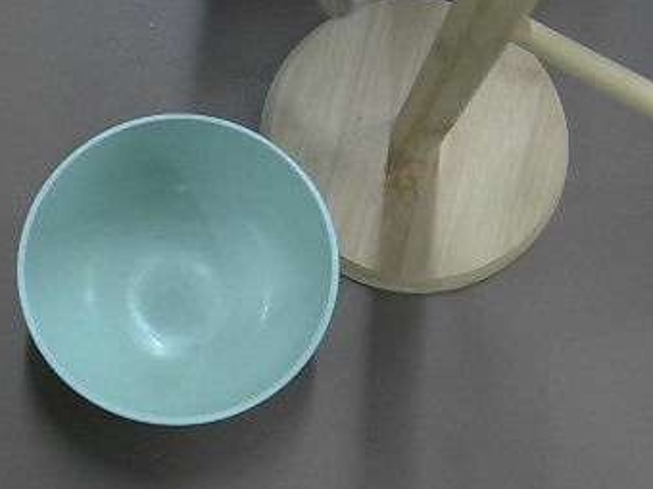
The distance from the camera to the spot at 233,73 is 45.4 cm.
The distance from the spot at 233,73 to the spot at 604,171 is 19.2 cm.
The depth of the spot at 584,415 is 43.1 cm.
The spot at 413,265 lies at roughly 43.0 cm from the camera.
Relative to the camera, the spot at 198,428 sits at a depth of 40.7 cm.
The spot at 604,171 is at a depth of 46.3 cm.
